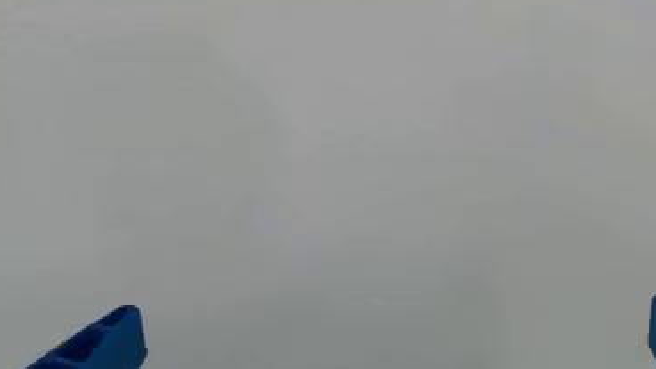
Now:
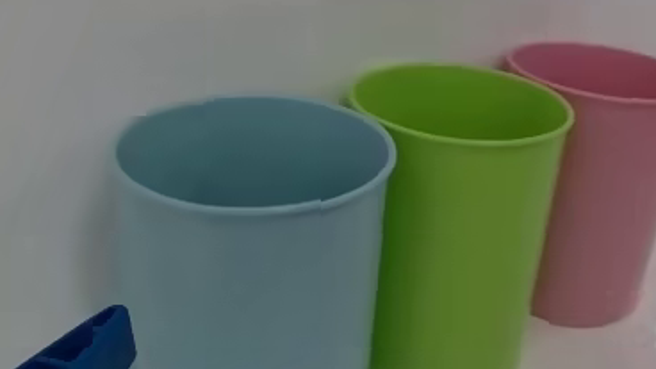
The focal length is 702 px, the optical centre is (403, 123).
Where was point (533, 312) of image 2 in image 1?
out of view
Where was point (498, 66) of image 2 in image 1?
out of view
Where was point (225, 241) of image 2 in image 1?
out of view
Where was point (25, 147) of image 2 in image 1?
out of view
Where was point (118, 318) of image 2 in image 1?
on the gripper
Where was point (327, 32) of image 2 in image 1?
out of view
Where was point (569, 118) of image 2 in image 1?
out of view
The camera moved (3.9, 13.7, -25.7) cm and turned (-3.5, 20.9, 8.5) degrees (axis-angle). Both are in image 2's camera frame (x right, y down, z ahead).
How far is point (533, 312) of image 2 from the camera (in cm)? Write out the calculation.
Same point in image 1: out of view, so can't triangulate
Depth by eye ≈ 64.1 cm
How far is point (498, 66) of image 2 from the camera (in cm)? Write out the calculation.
Same point in image 1: out of view, so can't triangulate
Depth by eye ≈ 65.3 cm
